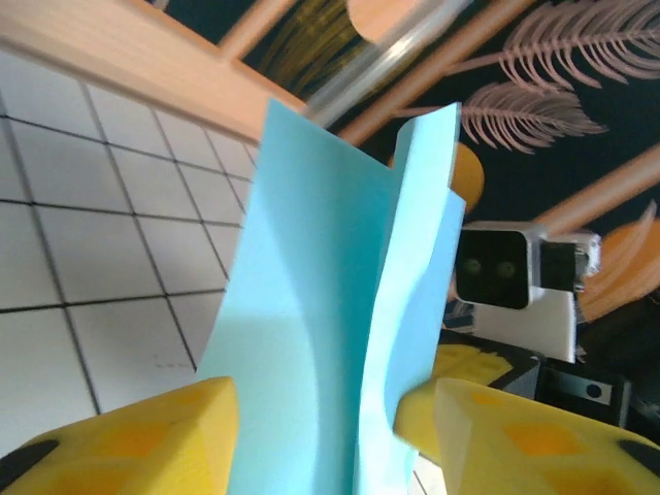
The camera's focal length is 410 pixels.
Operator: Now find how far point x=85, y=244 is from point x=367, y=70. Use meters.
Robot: about 0.615 meters
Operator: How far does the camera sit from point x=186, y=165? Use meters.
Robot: about 0.567 meters
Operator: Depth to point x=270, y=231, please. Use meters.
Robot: about 0.112 meters
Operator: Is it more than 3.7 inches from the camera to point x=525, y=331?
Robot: yes
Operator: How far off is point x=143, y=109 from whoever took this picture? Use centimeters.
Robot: about 56.1 centimeters
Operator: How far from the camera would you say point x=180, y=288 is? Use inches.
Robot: about 17.0 inches
